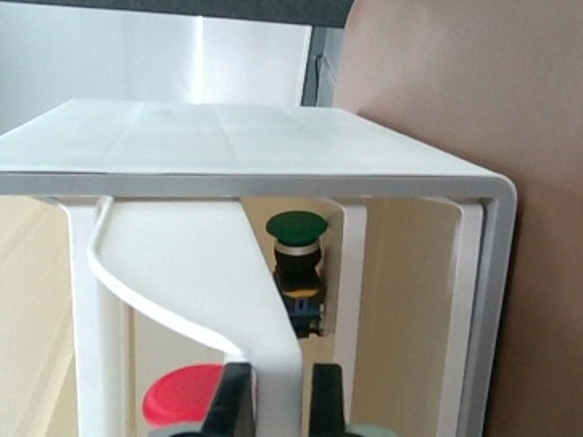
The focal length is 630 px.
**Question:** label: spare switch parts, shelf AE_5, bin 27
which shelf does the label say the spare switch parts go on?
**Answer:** they go on shelf AE_5.

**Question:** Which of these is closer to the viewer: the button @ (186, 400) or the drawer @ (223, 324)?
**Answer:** drawer

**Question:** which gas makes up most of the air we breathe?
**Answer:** nitrogen

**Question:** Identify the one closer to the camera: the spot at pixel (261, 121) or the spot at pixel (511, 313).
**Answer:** spot at pixel (511, 313)

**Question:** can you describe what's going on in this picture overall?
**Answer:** a close-up view shows a white box-like structure with a curved white piece at the front, and two black gripper fingers sit on either side of that piece. a green-topped push button and a rounded red object are visible near it. there's a brownish surface on the right and a bright, pale area in the background.

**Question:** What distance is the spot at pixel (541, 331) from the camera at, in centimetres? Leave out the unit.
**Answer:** 31.0

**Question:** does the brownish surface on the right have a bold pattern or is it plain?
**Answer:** it looks plain, with no bold pattern on it.

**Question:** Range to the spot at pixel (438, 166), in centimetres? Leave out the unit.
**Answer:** 33.9

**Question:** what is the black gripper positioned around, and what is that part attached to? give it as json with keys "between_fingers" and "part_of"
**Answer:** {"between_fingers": "white curved piece", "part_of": "white box-like structure"}

